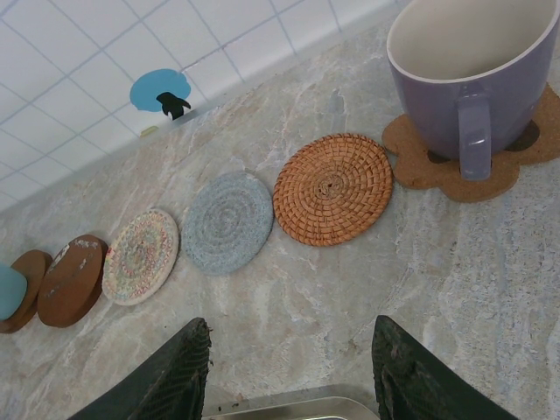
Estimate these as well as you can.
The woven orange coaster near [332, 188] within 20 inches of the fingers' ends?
yep
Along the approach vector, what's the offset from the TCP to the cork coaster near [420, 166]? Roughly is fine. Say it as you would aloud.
seven inches
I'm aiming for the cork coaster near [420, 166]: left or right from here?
right
